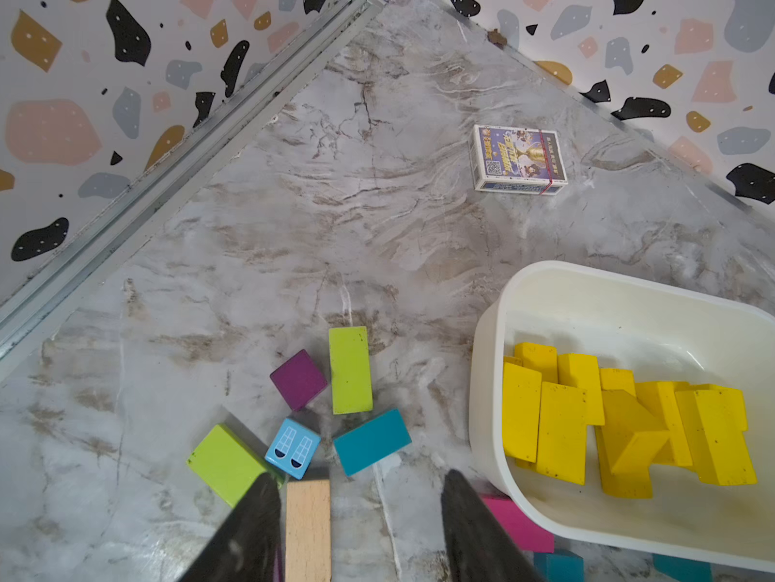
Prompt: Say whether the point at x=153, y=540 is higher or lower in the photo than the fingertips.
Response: lower

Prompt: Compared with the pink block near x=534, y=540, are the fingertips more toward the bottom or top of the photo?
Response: top

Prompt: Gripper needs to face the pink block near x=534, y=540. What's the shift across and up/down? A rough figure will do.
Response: 12 centimetres right and 15 centimetres down

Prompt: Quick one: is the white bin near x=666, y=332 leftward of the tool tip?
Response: no

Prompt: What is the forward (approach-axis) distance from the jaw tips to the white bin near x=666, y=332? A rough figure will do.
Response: 17 centimetres

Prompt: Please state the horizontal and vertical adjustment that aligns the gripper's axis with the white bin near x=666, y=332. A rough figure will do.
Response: 26 centimetres right and 6 centimetres down

